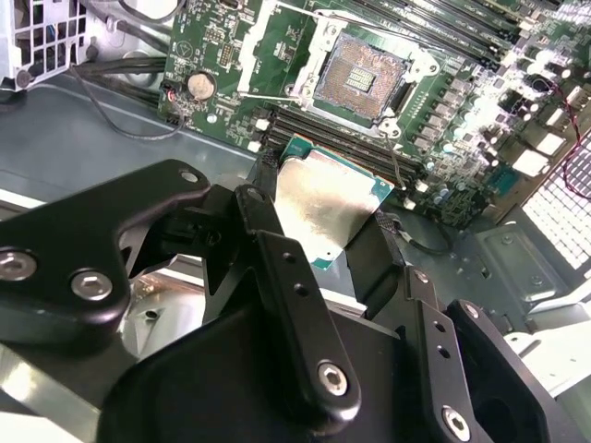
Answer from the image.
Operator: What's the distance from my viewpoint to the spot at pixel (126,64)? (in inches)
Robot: 11.3 in.
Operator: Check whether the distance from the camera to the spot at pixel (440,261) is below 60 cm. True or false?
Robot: True.
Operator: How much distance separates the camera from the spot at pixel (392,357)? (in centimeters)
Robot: 8.7 cm.
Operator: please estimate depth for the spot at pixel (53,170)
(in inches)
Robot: 8.2 in.
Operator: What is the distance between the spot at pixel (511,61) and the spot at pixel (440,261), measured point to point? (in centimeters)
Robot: 15.8 cm.
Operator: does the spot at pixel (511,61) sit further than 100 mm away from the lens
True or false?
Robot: True.
